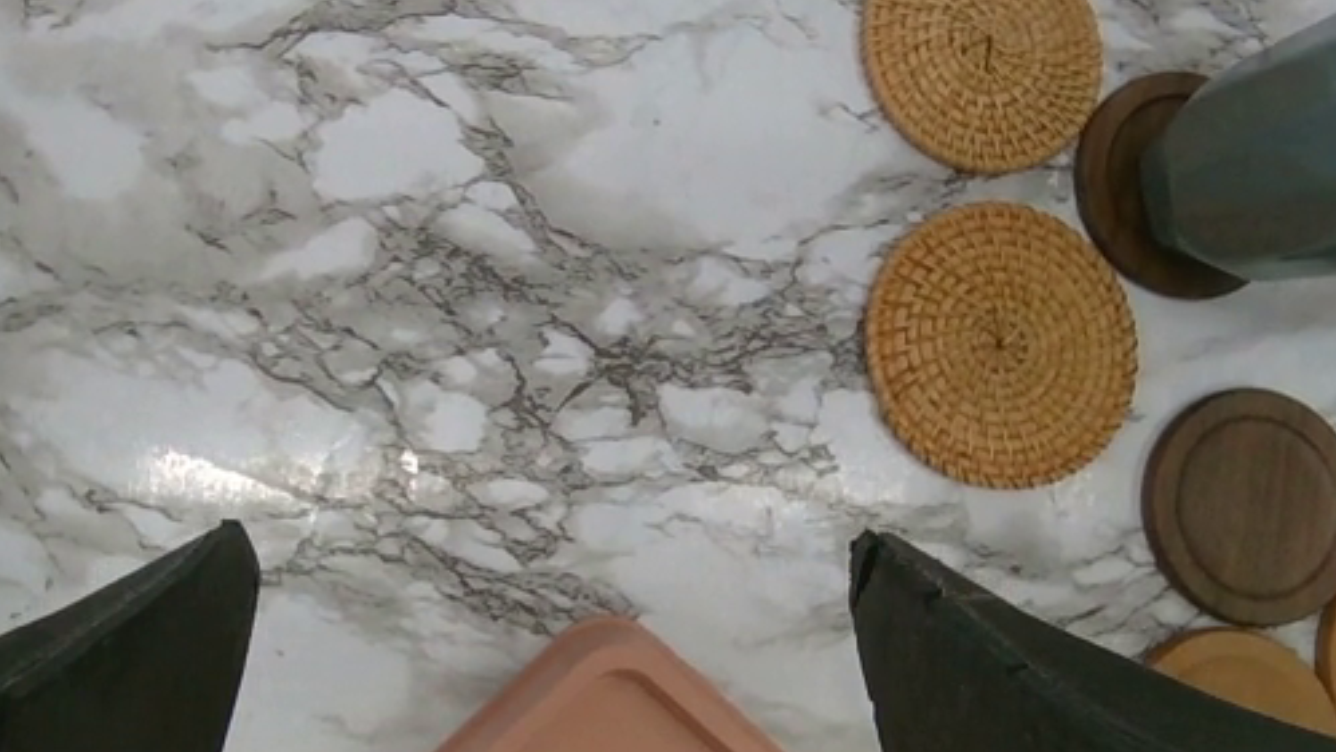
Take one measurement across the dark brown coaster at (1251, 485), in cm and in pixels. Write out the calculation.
Actual span ≈ 8.8 cm
Edge pixels: (1254, 392), (1254, 624)
Apparent span = 624 − 392 = 232 px
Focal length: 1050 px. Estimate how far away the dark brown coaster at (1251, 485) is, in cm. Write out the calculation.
Distance = focal length × actual span ÷ apparent span = 1050 × 8.8 ÷ 232 = 39.8 cm
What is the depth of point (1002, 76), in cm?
39.6
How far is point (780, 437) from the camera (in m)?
0.376
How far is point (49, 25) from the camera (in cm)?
35.6
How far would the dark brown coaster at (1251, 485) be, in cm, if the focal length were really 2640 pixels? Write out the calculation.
Distance = focal length × actual span ÷ apparent span = 2640 × 8.8 ÷ 232 = 100.1 cm
